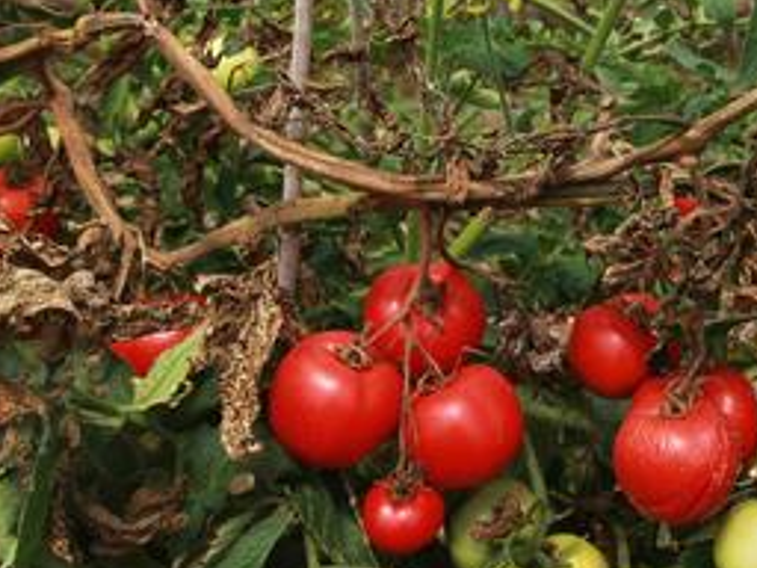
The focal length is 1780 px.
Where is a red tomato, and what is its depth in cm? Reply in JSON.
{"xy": [675, 454], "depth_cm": 90.9}
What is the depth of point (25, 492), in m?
0.93
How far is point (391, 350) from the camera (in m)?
0.94
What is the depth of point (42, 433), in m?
0.93
